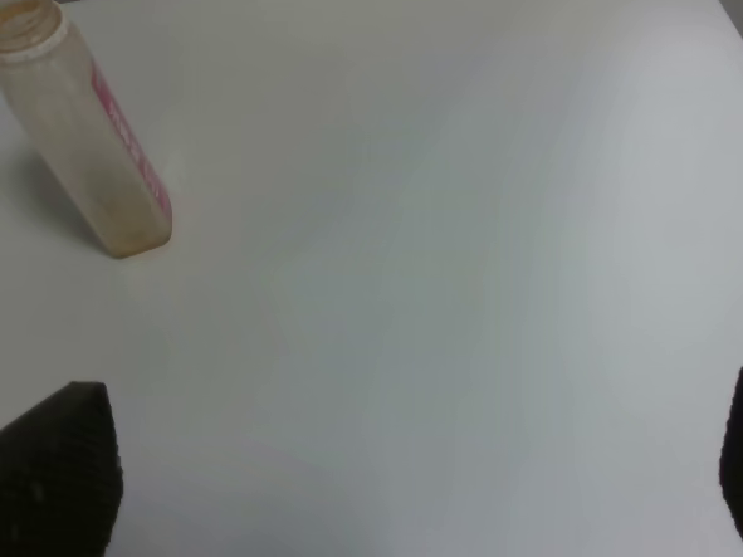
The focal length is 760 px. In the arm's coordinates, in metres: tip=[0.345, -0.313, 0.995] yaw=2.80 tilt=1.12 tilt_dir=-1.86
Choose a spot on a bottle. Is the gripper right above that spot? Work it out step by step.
Bottle: at (54, 86)
Where the gripper would land: below the picture
Gap right in the picture: about -0.157 m
Gap up in the picture: about 0.224 m
Picture right, in the arm's axes = (cos(yaw), sin(yaw)) = (cos(2.80), sin(2.80)) = (-0.942, 0.335)
Picture up, in the arm's axes = (-sin(yaw), cos(yaw)) = (-0.335, -0.942)
Move = gap right * picture right + gap up * picture up = -0.157 * (-0.942, 0.335) + 0.224 * (-0.335, -0.942) = (0.073, -0.264) m
Target = tip + move = (0.345, -0.313) + (0.073, -0.264) = (0.418, -0.577) m
Distance to move = sqrt(0.073^2 + (-0.264)^2) = 0.274 m
Lined up (within 0.02 m)? 0.274 >= 0.02, so no
